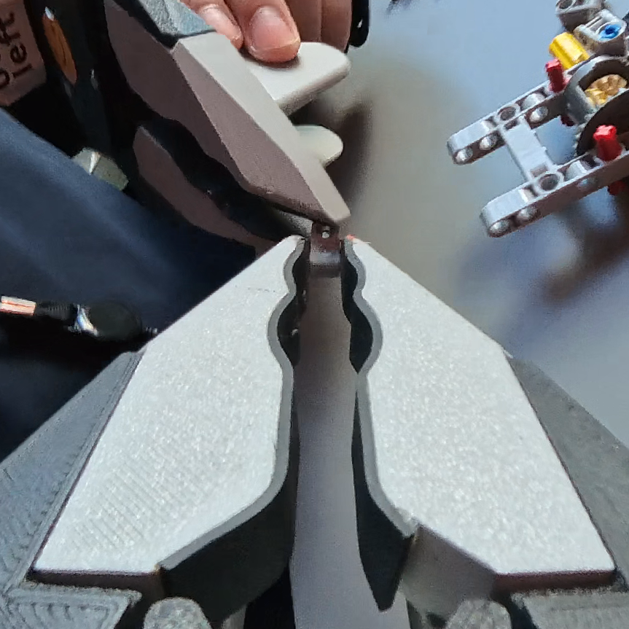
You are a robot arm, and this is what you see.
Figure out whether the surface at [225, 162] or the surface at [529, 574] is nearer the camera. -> the surface at [529, 574]
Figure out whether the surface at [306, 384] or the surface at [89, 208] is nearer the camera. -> the surface at [306, 384]
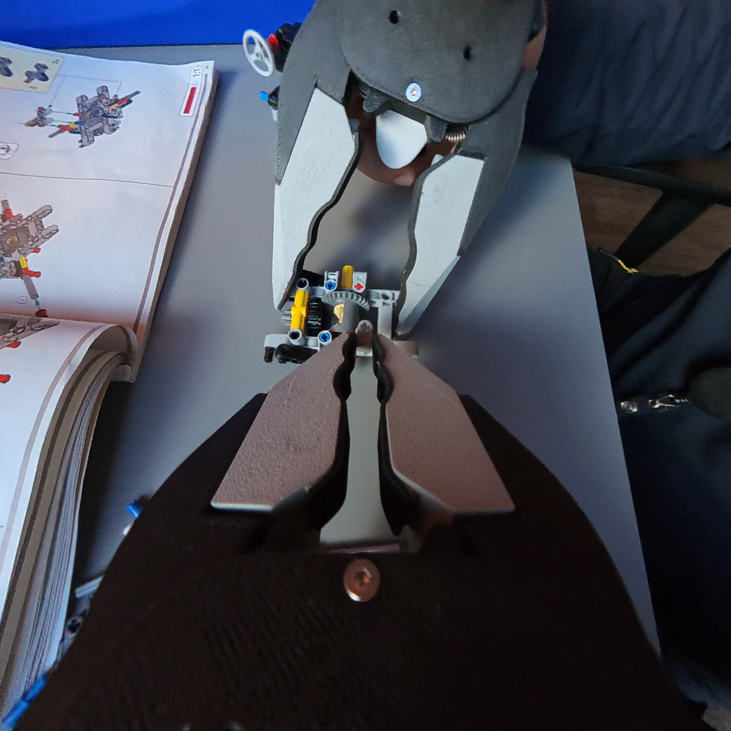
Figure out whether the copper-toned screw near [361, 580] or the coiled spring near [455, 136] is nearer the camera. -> the copper-toned screw
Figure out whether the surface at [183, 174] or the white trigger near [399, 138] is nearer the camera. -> the white trigger near [399, 138]
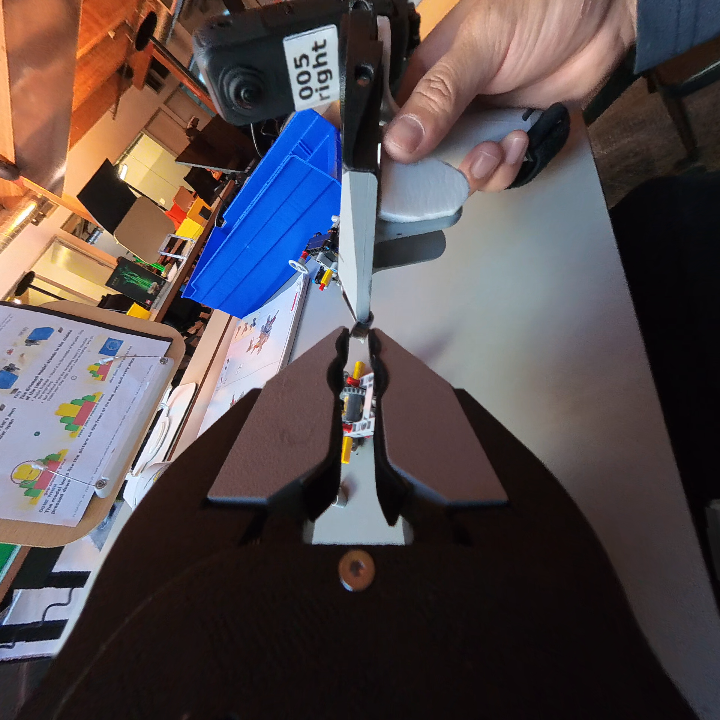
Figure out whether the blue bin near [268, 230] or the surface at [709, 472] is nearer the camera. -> the surface at [709, 472]
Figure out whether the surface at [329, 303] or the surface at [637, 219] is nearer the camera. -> the surface at [637, 219]
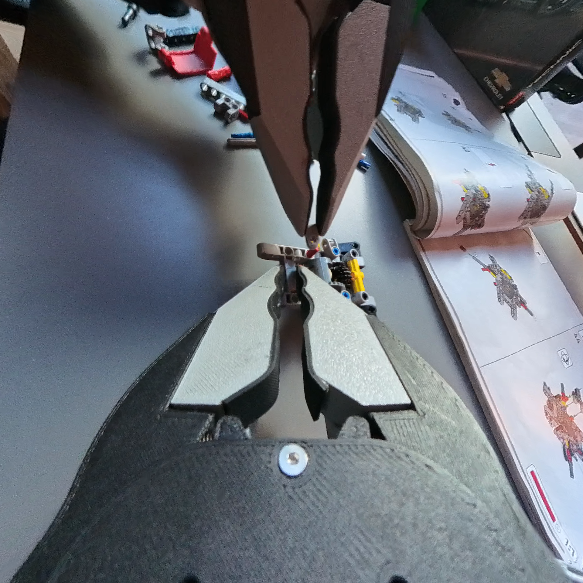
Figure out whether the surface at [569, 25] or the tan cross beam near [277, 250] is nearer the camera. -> the tan cross beam near [277, 250]
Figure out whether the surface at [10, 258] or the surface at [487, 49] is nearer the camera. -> the surface at [10, 258]
